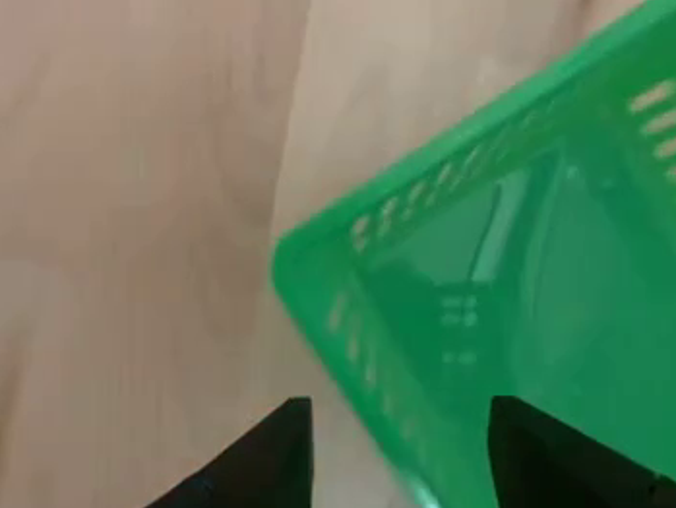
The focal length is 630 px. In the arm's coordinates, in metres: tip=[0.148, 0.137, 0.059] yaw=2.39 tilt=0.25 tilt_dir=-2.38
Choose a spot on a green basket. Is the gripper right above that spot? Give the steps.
Green basket: at (640, 258)
Where the gripper would land: (375, 356)
Gap right in the picture ~ 0.074 m
Gap up in the picture ~ 0.026 m
Picture right, in the arm's axes = (cos(yaw), sin(yaw)) = (cos(2.39), sin(2.39)) = (-0.731, 0.683)
Picture up, in the arm's axes = (-sin(yaw), cos(yaw)) = (-0.683, -0.731)
Move = gap right * picture right + gap up * picture up = 0.074 * (-0.731, 0.683) + 0.026 * (-0.683, -0.731) = (-0.072, 0.032) m
Target = tip + move = (0.148, 0.137) + (-0.072, 0.032) = (0.076, 0.169) m
Distance to move = sqrt((-0.072)**2 + 0.032**2) = 0.079 m
Lined up (within 0.02 m)? 0.079 >= 0.02, so no
